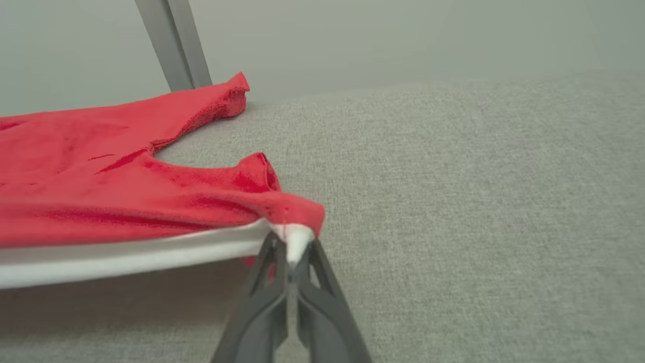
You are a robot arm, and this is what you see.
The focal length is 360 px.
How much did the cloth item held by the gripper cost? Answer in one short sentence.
The photo doesn't show its price, so I can't tell.
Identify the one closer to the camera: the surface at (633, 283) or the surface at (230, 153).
the surface at (633, 283)
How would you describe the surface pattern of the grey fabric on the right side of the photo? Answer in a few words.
Fine, speckled grey weave
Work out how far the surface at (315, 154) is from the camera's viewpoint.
23.3 cm
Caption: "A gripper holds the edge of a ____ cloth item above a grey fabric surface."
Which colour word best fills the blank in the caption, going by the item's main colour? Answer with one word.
Red
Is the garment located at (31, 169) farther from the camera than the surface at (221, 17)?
no
